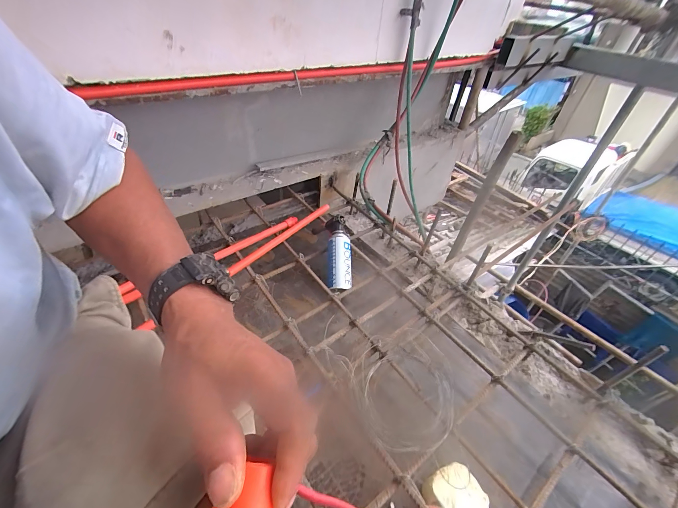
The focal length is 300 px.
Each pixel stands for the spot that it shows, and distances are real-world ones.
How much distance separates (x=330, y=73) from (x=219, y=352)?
2.969 feet

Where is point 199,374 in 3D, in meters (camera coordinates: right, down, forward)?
(-0.087, 0.075, 0.189)

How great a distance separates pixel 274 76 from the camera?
783 mm

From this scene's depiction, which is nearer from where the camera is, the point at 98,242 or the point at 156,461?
the point at 156,461

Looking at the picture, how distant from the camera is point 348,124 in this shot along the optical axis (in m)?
1.20

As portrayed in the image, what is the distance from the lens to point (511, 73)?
136.4cm

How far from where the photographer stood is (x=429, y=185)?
1652 millimetres

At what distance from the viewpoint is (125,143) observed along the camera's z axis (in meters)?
0.30

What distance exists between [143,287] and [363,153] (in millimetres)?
1101

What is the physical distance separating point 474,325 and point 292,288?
51.3cm

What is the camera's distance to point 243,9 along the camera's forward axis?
65.7cm

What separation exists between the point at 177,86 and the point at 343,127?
0.67m

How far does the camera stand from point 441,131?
1.48 meters

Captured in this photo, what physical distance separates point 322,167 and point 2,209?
0.97 metres

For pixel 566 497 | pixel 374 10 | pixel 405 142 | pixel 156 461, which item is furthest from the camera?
pixel 405 142

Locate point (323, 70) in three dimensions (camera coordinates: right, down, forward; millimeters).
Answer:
(-45, -527, 864)

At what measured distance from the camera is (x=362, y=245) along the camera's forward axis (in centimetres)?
103.0

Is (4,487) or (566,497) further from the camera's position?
(566,497)

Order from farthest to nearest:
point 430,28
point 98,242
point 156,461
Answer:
point 430,28, point 98,242, point 156,461

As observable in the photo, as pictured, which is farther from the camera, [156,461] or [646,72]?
[646,72]

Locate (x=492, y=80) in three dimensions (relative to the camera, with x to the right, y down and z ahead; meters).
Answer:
(0.699, -0.795, 1.378)

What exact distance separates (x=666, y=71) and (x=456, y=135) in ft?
3.18

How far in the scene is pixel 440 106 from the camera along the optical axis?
1465 millimetres
